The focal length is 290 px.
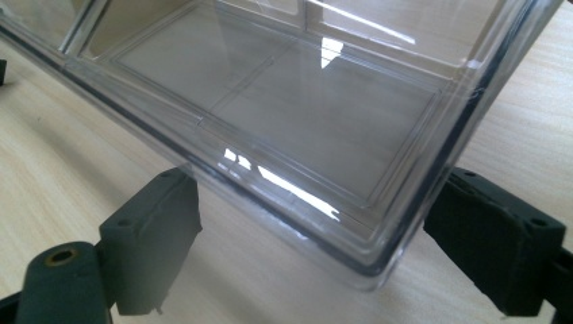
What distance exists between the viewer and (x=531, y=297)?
2.68 inches

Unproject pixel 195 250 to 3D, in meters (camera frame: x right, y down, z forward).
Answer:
(-0.046, 0.045, 0.148)

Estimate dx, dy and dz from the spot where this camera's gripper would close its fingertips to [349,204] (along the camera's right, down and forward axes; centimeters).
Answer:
(2.5, 1.6, 4.3)

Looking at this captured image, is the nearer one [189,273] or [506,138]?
[189,273]

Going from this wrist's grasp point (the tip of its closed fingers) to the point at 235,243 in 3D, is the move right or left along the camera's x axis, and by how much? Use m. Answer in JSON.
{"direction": "left", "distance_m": 0.034}

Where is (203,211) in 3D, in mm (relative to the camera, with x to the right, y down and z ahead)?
(-45, 27, 160)

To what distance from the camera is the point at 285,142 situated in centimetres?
18.1

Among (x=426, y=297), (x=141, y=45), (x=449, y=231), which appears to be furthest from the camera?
(x=141, y=45)

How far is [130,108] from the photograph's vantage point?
0.10m

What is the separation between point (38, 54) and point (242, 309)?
0.454 ft

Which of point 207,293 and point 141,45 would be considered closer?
point 207,293

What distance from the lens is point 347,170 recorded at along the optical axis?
16.6cm

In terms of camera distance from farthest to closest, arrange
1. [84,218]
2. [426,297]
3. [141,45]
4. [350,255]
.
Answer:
[141,45] > [84,218] > [426,297] > [350,255]

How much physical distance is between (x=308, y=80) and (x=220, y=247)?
129 millimetres

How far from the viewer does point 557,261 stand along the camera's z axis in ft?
0.21

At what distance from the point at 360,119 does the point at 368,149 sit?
0.02 meters

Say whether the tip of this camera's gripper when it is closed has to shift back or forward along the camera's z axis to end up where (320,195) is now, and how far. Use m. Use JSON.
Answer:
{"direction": "forward", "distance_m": 0.047}

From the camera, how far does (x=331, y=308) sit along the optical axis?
0.13m

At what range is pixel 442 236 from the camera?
9.0 centimetres

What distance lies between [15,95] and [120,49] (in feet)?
0.29

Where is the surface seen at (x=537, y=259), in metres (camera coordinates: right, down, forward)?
(0.056, 0.022, 0.065)

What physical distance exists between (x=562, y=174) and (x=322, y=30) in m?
0.19

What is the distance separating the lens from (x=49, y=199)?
0.569 ft

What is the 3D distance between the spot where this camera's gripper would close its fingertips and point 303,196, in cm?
4.9

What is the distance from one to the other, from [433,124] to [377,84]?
47mm

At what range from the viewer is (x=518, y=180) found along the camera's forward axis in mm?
155
